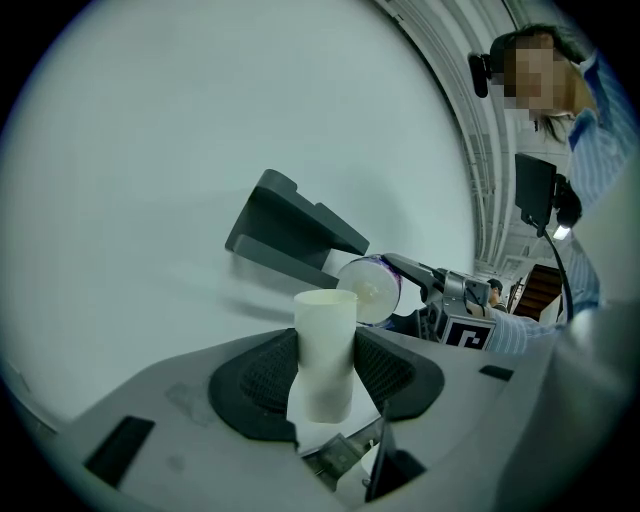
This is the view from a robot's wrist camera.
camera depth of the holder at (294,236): 24.3 cm
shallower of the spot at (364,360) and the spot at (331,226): the spot at (364,360)
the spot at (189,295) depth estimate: 16.8 cm
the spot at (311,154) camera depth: 23.4 cm
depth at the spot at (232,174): 17.7 cm
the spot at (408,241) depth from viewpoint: 45.4 cm
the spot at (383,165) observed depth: 33.7 cm
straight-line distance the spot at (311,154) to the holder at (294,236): 14.7 cm
